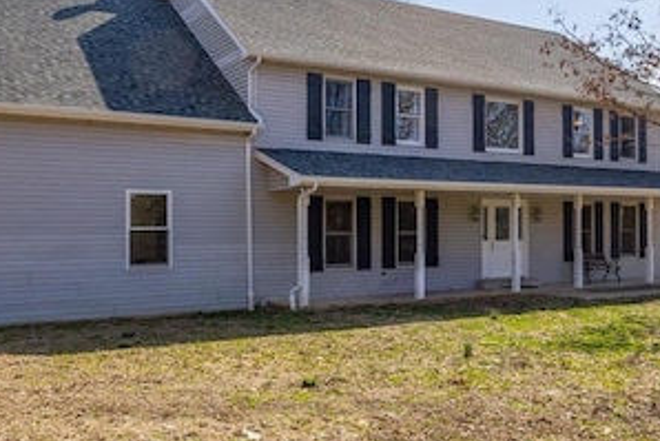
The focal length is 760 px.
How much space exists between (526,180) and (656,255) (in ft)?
21.0

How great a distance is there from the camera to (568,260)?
1862 cm

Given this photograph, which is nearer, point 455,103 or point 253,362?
point 253,362

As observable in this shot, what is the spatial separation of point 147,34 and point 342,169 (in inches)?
194

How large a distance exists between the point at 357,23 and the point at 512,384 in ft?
38.4

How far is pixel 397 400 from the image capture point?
6.81m

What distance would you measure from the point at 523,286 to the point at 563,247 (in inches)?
76.0

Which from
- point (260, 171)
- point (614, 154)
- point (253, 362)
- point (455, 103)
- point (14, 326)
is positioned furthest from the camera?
point (614, 154)

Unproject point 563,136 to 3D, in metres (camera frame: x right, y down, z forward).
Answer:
(5.65, -2.02, 18.71)

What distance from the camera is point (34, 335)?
10.5m

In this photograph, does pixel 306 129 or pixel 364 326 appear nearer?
pixel 364 326

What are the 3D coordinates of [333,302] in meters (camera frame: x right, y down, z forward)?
(0.06, 1.55, 14.20)

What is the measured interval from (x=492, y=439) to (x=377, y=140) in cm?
1051

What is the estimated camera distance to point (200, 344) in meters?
9.80

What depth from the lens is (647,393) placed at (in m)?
7.19

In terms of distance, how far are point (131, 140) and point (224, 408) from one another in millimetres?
7365

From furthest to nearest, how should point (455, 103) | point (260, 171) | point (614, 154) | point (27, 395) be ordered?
point (614, 154)
point (455, 103)
point (260, 171)
point (27, 395)

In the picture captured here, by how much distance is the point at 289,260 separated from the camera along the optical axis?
14.4 meters

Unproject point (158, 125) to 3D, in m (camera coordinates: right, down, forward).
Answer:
(-2.90, -1.60, 12.83)

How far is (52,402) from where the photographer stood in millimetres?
6590

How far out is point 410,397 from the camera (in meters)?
6.89

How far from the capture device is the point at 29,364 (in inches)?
330

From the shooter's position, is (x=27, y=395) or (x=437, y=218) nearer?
(x=27, y=395)
